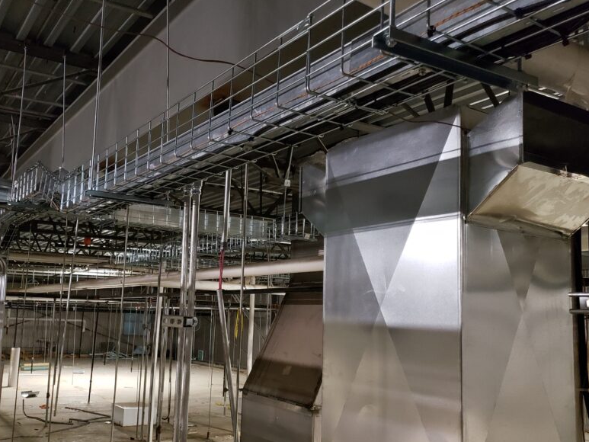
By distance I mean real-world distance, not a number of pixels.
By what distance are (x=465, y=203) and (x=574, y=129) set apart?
450 mm

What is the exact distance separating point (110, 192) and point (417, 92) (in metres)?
2.07

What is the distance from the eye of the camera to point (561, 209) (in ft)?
6.65

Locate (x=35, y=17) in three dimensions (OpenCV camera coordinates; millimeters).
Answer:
(-1984, -1554, 3906)

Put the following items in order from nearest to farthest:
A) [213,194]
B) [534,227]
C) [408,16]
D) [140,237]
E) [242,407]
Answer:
1. [408,16]
2. [534,227]
3. [242,407]
4. [213,194]
5. [140,237]

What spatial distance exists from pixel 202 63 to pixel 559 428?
8.50ft

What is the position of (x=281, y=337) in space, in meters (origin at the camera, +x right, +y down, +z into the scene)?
(-0.13, 1.15, 5.05)

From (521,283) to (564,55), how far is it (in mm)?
965

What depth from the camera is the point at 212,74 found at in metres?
3.01

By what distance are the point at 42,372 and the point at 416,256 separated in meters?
16.4

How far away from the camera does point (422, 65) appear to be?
158 cm

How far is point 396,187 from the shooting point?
7.16ft

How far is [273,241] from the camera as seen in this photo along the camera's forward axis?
246 inches

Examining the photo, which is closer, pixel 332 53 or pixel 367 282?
pixel 332 53

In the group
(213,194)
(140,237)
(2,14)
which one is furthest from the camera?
(140,237)

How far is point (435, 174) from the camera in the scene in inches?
80.0

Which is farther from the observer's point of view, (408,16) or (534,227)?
(534,227)

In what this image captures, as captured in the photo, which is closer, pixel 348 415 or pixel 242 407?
pixel 348 415

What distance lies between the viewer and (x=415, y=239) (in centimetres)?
206

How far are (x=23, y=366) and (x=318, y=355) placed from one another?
14.5 metres

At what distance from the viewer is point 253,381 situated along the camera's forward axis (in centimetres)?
491

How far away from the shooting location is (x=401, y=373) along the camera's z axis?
2.04 m

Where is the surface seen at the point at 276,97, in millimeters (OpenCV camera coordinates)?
(-71, -469, 1983)
